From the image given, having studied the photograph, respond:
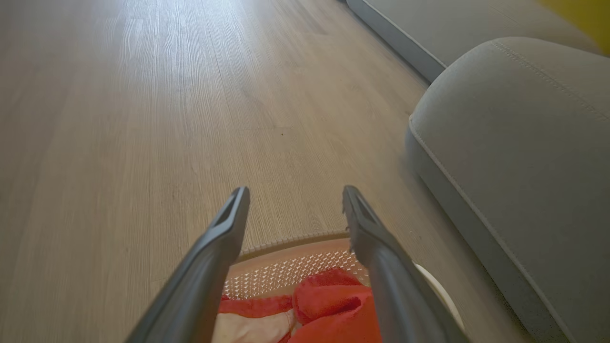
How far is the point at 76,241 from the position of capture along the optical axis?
360mm

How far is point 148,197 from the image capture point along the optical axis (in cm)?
43.2

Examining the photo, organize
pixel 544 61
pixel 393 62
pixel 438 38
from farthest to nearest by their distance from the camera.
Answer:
pixel 393 62 > pixel 438 38 > pixel 544 61

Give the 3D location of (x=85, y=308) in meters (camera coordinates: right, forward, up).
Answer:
(-0.304, 0.312, -0.201)

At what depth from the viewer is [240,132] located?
0.587 m

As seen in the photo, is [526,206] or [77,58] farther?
[77,58]

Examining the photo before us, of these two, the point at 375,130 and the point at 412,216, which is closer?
the point at 412,216

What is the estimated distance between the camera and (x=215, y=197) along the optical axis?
18.17 inches

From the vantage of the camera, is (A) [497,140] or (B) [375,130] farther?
(B) [375,130]

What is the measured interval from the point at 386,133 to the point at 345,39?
25.29 inches

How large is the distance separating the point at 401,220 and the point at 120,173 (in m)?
0.593

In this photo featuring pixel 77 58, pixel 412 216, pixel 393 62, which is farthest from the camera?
pixel 393 62

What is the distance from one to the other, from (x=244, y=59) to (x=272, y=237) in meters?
0.636

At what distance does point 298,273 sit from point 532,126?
0.420 metres

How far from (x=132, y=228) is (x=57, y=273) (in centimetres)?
11.1

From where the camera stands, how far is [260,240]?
0.424 meters

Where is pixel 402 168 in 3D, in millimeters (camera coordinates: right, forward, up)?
(273, 636, -8)

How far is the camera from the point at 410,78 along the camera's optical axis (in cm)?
100.9

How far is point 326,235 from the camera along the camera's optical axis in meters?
0.296

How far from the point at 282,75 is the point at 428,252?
66.6cm

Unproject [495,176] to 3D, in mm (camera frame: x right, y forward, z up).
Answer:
(333, 393, -18)

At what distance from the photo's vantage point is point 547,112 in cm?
32.7

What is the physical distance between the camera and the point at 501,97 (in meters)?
0.375
